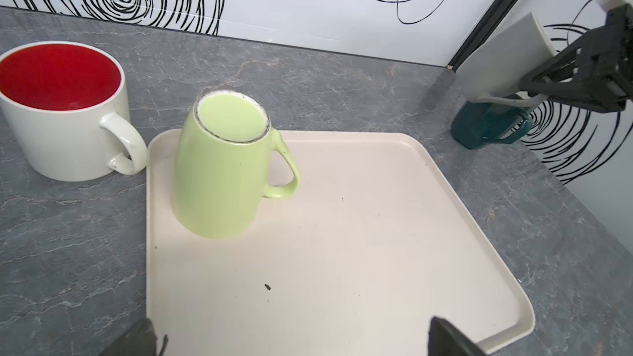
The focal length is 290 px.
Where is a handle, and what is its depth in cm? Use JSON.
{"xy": [130, 165], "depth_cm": 26.2}
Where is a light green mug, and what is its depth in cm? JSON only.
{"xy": [228, 141], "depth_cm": 20.2}
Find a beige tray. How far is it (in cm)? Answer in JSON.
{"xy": [372, 253], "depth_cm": 31.0}
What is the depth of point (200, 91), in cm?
38.8
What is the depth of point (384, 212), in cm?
35.2
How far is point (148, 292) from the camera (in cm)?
21.3
